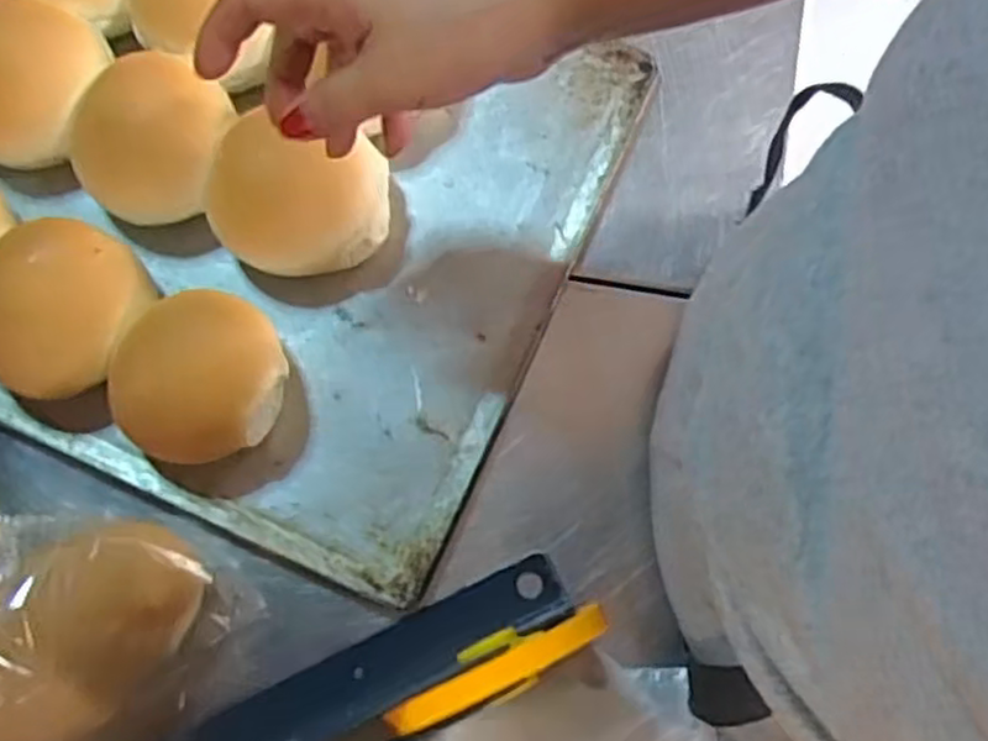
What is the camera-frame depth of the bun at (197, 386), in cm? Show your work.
Edges: (107, 373), (289, 373)
Physical size across the view ≈ 9.1 cm
Apparent size = 289 − 107 = 182 px
Focal length ≈ 870 px
Depth = focal length × physical size ÷ apparent size = 870 × 9.1 ÷ 182 = 43.5 cm
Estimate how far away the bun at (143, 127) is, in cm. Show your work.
Edges: (152, 50), (152, 226)
Physical size across the view ≈ 9.5 cm
Apparent size = 226 − 50 = 176 px
Depth = focal length × physical size ÷ apparent size = 870 × 9.5 ÷ 176 = 47.0 cm
